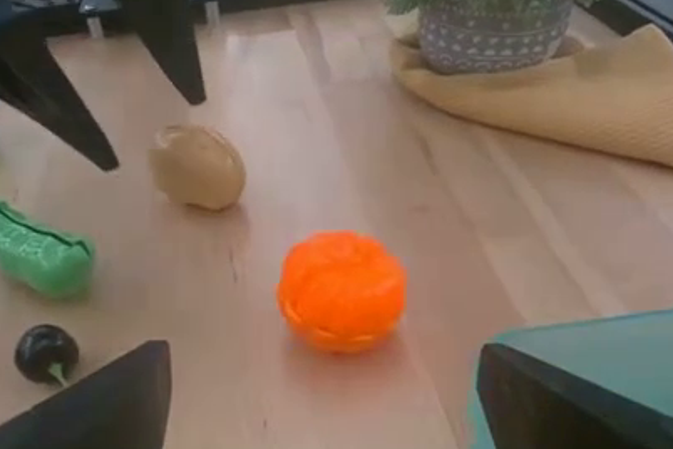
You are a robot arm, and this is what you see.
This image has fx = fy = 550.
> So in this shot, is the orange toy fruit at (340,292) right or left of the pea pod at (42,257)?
Right.
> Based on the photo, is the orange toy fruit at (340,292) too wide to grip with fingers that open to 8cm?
No.
